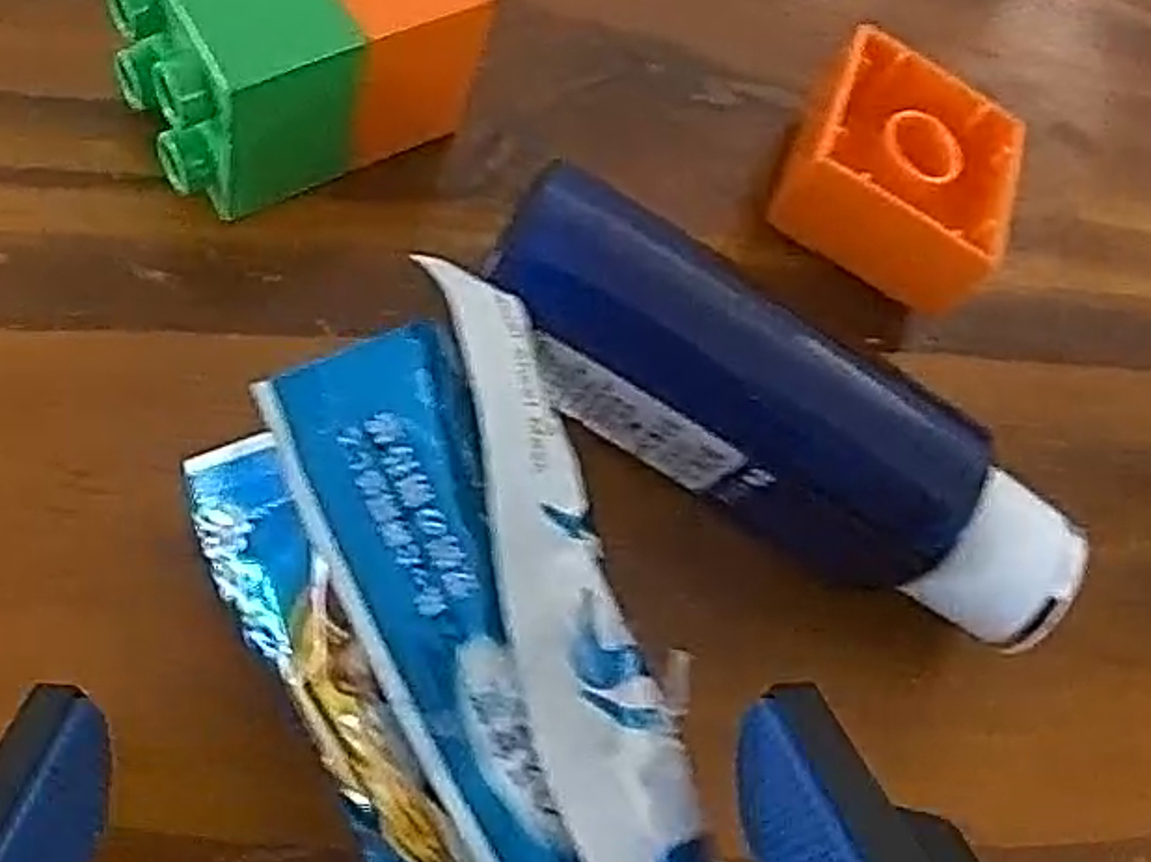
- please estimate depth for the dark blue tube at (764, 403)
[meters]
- 0.130 m
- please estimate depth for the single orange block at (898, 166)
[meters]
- 0.151 m
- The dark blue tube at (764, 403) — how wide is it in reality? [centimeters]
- 2.5 cm
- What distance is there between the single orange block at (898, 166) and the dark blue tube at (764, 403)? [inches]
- 1.9 in
